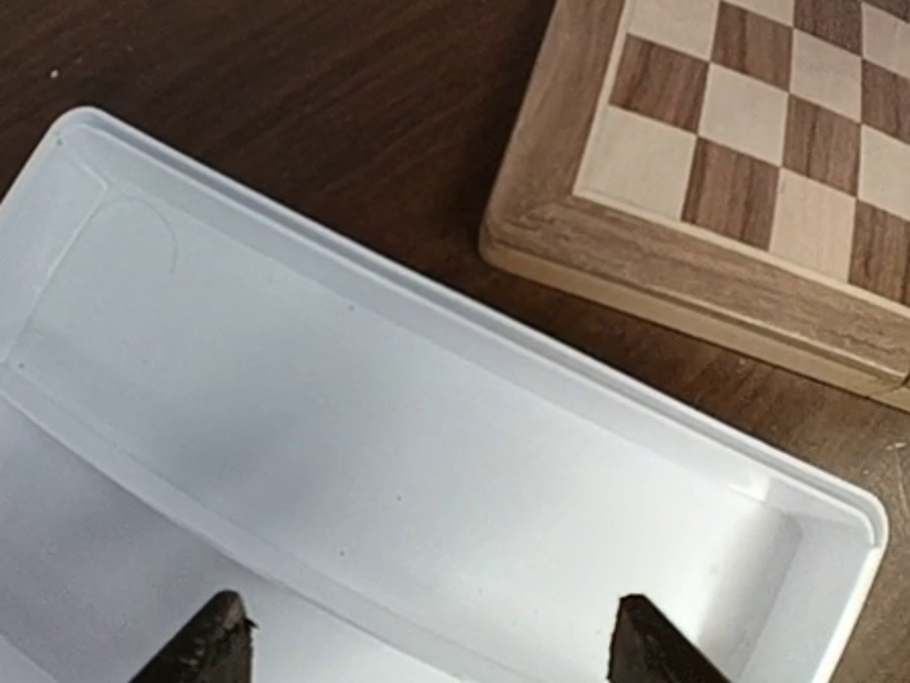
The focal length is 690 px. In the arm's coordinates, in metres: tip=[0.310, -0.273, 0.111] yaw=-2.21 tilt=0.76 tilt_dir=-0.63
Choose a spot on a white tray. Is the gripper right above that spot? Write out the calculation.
White tray: at (173, 397)
Where the gripper would land: (433, 573)
Offset right in the image ≈ -0.080 m
Offset up in the image ≈ 0.049 m
Image right, in the arm's axes = (cos(yaw), sin(yaw)) = (cos(-2.21), sin(-2.21)) = (-0.597, -0.803)
Image up, in the arm's axes = (-sin(yaw), cos(yaw)) = (0.803, -0.597)
Move = offset right * image right + offset up * image up = -0.080 * (-0.597, -0.803) + 0.049 * (0.803, -0.597) = (0.087, 0.035) m
Goal = tip + move = (0.310, -0.273) + (0.087, 0.035) = (0.397, -0.238) m
Distance to move = sqrt(0.087^2 + 0.035^2) = 0.094 m
Lined up (within 0.02 m)? 0.094 >= 0.02, so no
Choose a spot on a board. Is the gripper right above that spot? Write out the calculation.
Board: at (774, 153)
Where the gripper would land: (433, 573)
Offset right in the image ≈ 0.109 m
Offset up in the image ≈ 0.123 m
Image right, in the arm's axes = (cos(yaw), sin(yaw)) = (cos(-2.21), sin(-2.21)) = (-0.597, -0.803)
Image up, in the arm's axes = (-sin(yaw), cos(yaw)) = (0.803, -0.597)
Move = offset right * image right + offset up * image up = 0.109 * (-0.597, -0.803) + 0.123 * (0.803, -0.597) = (0.034, -0.161) m
Goal = tip + move = (0.310, -0.273) + (0.034, -0.161) = (0.344, -0.434) m
Distance to move = sqrt(0.034^2 + (-0.161)^2) = 0.165 m
Lined up (within 0.02 m)? 0.165 >= 0.02, so no
